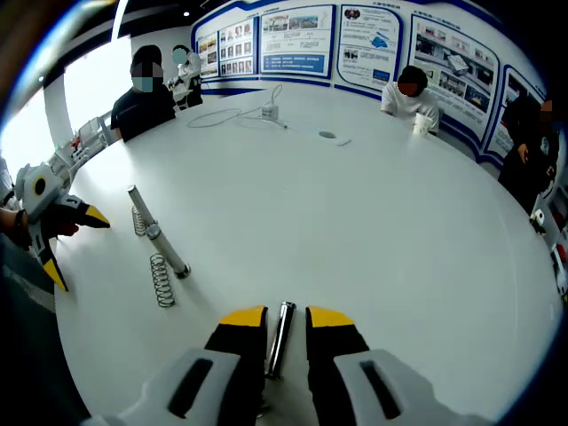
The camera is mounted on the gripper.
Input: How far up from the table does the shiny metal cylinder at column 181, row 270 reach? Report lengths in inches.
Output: 2.3
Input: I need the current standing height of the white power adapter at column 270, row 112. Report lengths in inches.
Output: 1.6
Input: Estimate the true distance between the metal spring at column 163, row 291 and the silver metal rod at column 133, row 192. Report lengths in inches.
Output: 4.1
